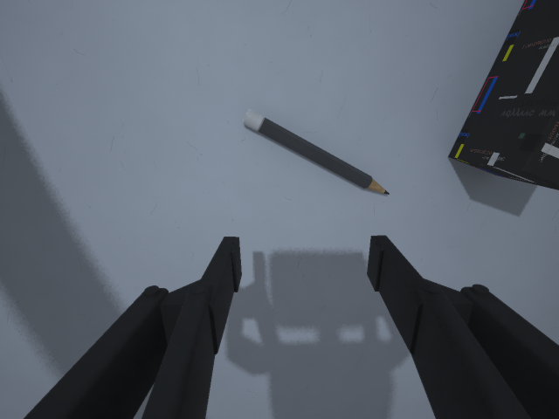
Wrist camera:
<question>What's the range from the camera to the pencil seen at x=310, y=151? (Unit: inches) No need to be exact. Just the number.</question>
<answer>8</answer>
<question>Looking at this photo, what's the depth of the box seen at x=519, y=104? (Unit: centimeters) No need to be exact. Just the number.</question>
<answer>17</answer>
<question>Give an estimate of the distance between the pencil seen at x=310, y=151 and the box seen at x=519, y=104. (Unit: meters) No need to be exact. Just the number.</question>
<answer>0.12</answer>
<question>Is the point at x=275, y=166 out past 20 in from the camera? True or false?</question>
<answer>false</answer>
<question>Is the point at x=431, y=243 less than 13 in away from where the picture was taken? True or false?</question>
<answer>true</answer>
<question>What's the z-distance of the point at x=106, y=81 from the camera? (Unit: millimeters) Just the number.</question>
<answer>176</answer>
